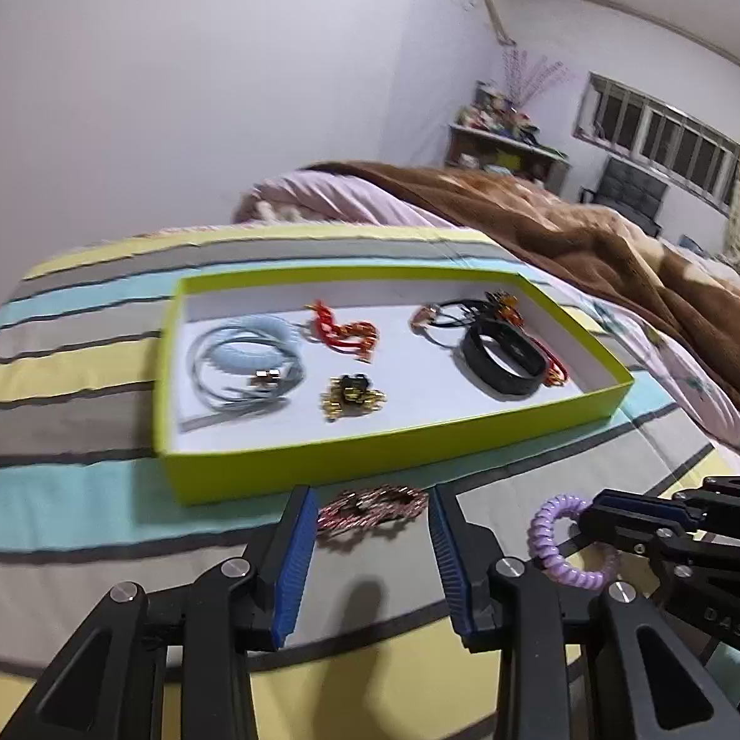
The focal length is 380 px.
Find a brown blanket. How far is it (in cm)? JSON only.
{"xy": [660, 259], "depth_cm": 61.4}
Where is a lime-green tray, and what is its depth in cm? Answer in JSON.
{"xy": [393, 451], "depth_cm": 16.1}
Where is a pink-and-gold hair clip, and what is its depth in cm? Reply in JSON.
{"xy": [371, 510], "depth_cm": 15.5}
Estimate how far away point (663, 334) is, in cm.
49.0
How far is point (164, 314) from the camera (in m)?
0.24
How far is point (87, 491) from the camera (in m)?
0.14
